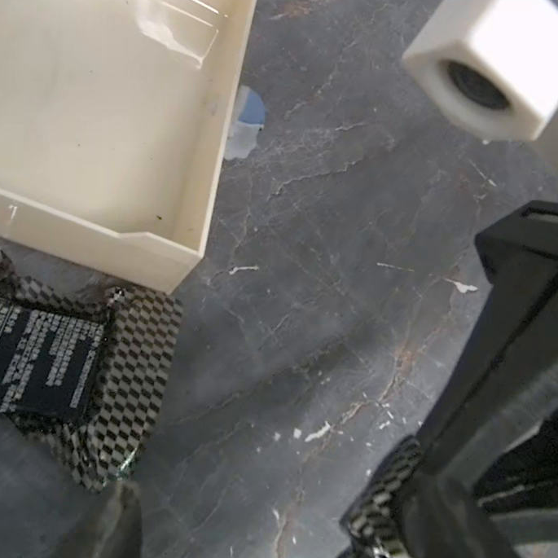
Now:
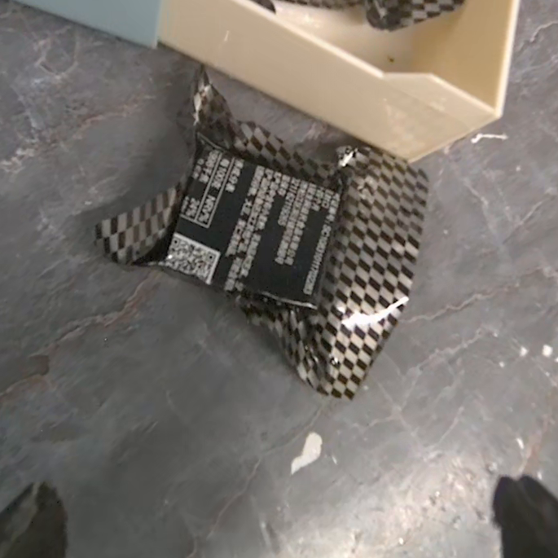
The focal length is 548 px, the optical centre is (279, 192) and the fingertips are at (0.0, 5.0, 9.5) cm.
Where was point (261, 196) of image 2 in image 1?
[35, 334]
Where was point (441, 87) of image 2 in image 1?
[158, 241]
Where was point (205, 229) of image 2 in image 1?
out of view
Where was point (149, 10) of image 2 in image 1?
out of view
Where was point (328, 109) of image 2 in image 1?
[97, 262]
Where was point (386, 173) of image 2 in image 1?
[147, 305]
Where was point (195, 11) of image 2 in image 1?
out of view
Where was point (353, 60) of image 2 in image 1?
[97, 227]
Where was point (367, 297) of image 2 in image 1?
[128, 405]
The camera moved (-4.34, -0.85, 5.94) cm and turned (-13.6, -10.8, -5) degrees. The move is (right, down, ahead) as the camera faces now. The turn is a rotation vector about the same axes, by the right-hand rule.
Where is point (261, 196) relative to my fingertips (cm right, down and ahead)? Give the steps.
Match in image 1: (35, 334)
Lens distortion: small
With the camera's turn undone = (35, 334) rotated by (13.6, 10.8, 5) degrees = (151, 181)
Parallax in x = 151 - 261 = -110 px
Pixels from centre = 151 - 279 = -128 px
Depth = (focal length · move right - pixels from centre · move ahead) / parallax = (548 · (-4.34) - (-128) · 5.94) / (-110) = (-2378.32 - (-760.32)) / (-110) = -1618 / (-110) = 14.7 cm
Right of the camera = (x - centre x) · depth / focal length = (261 - 279) · 14.7 / 548 = -0.5 cm
Down from the camera = (y - centre y) · depth / focal length = (196 - 192) · 14.7 / 548 = 0.1 cm
From the fingertips = (right, down, depth) - fingertips = (-0.5, 0.1, 14.7) - (0.0, 5.0, 9.5) = (-0.5, -4.9, 5.2) cm
Between the fingers? no
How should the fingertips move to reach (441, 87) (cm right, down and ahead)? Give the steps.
Match in image 1: (158, 241)
Lens distortion: small
With the camera's turn undone = (158, 241) rotated by (13.6, 10.8, 5) degrees = (265, 104)
Parallax in x = 265 - 441 = -176 px
Pixels from centre = 265 - 279 = -14 px
Depth = (focal length · move right - pixels from centre · move ahead) / parallax = (548 · (-4.34) - (-14) · 5.94) / (-176) = (-2378.32 - (-83.16)) / (-176) = -2295.16 / (-176) = 13.0 cm
Right of the camera ≈ 3.9 cm
Down from the camera ≈ -2.3 cm
From the fingertips = (right, down, depth) - fingertips = (3.9, -2.3, 13.0) - (0.0, 5.0, 9.5) = (3.9, -7.3, 3.5) cm
Between the fingers? no
